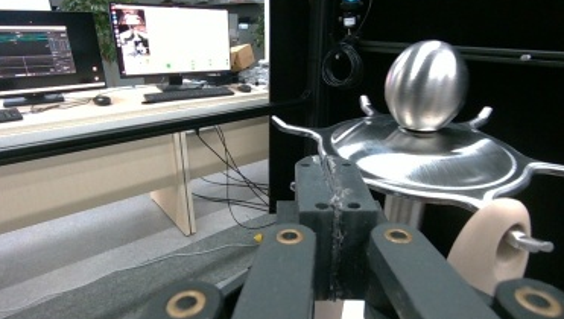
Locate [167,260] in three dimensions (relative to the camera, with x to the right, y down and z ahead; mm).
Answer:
(-532, 474, 1561)

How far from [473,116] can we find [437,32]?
0.30 meters

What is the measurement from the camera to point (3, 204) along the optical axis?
122.5 cm

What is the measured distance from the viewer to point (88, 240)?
5.613 feet

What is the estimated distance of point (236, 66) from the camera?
1.90 meters

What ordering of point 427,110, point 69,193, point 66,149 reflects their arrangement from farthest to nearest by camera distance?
point 69,193, point 66,149, point 427,110

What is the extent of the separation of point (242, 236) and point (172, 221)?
434mm

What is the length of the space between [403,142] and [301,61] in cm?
126.5

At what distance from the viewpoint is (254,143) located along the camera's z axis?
5.921 feet

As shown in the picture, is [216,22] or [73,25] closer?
[73,25]

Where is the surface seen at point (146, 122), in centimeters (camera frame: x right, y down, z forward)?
(-41.5, -11.5, 102.6)

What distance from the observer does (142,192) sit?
1532 millimetres

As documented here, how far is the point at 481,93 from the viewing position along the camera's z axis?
1.00 m

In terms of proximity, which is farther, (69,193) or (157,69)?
(157,69)

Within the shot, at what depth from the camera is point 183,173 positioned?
5.286 feet

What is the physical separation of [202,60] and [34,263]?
125.9cm

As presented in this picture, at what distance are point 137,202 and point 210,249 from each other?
2.318ft

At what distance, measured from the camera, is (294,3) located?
1238 mm

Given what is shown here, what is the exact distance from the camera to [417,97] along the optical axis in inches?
4.92

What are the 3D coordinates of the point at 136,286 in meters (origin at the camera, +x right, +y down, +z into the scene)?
(-0.617, 0.538, 1.413)

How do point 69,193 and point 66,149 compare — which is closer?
point 66,149

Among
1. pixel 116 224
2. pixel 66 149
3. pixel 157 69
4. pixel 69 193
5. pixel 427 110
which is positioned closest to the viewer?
pixel 427 110

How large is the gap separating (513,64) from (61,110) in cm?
160.9
